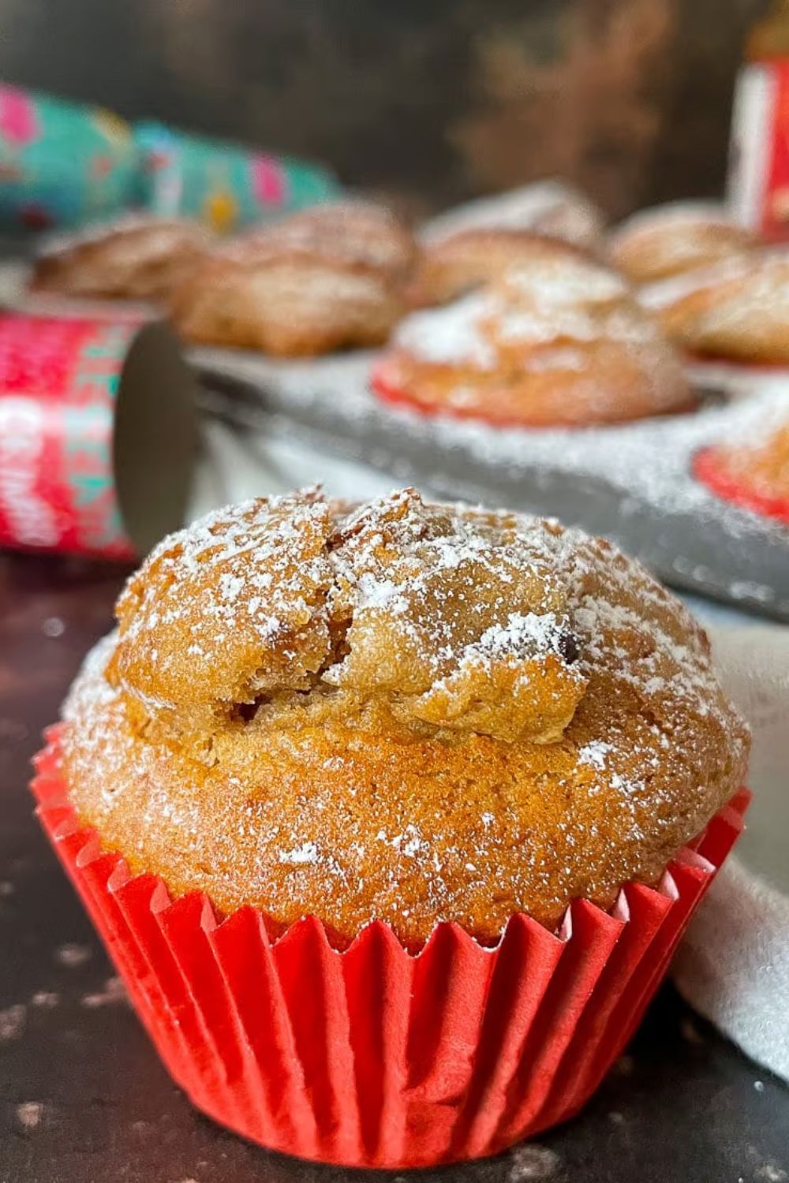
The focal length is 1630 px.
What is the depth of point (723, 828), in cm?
18.7
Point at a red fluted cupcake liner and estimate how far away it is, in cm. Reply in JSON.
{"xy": [381, 1005], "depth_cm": 18.0}
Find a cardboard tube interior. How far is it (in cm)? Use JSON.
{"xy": [155, 438], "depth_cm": 31.4}
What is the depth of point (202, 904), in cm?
17.8
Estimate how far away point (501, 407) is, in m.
0.299
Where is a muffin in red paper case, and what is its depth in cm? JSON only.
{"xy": [390, 815], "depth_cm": 17.8}
